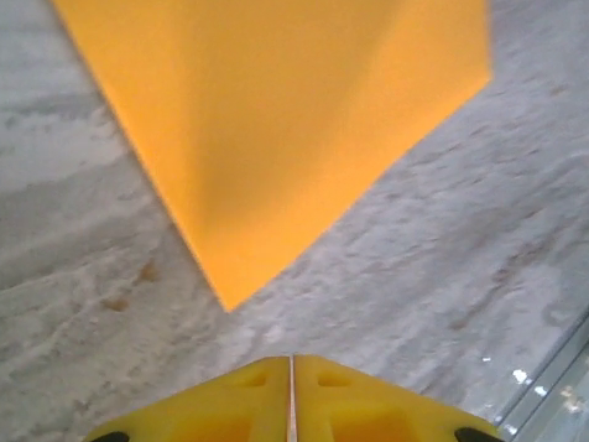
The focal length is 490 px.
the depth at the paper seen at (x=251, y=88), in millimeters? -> 88 millimeters
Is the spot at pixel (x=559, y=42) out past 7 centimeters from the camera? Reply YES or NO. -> YES
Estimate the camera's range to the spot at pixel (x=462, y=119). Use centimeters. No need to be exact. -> 14 centimeters
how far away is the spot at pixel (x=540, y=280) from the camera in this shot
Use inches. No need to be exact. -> 9 inches
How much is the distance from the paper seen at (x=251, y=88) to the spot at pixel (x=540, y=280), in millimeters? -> 180 millimeters
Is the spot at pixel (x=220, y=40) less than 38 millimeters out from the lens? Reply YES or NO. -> NO
